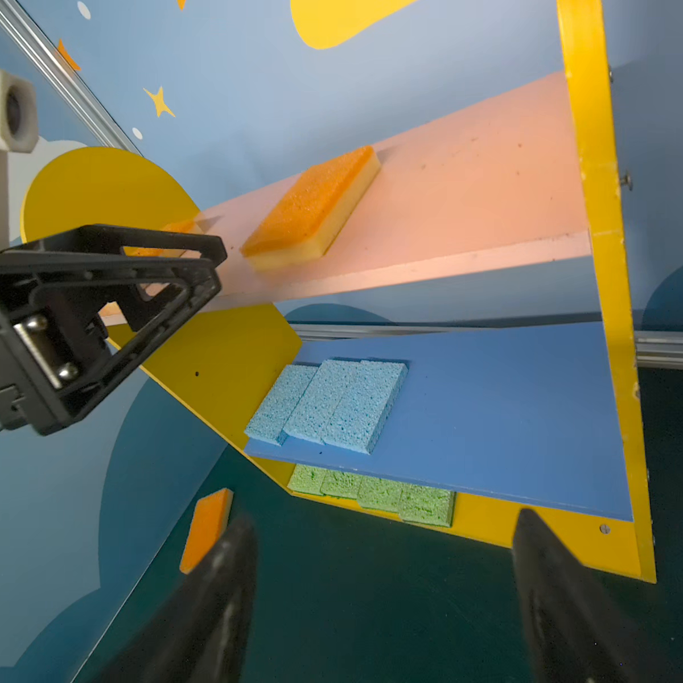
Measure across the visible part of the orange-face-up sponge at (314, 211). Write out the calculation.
Physical span ≈ 12.4 cm
Endpoints: (265, 270), (369, 146)
Span in the image = √((369 - 265)² + (270 - 146)²) = 162 px
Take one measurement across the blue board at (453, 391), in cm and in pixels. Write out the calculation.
Physical span ≈ 19.2 cm
Endpoints: (438, 486), (464, 332)
Span in the image = √((464 - 438)² + (486 - 332)²) = 156 px
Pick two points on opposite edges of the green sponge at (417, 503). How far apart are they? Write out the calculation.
Physical span ≈ 7.4 cm
Endpoints: (399, 501), (453, 509)
Span in the image = √((453 - 399)² + (509 - 501)²) = 55 px
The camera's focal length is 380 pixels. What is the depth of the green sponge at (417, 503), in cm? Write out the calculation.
Distance = focal length × physical span / span in the image = 380 × 7.4 / 55 = 51.1 cm
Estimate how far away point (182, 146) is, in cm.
65.6
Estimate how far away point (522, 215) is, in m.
0.19
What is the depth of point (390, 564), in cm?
50.7
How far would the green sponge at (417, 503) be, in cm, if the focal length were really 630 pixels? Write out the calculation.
Distance = focal length × physical span / span in the image = 630 × 7.4 / 55 = 84.8 cm
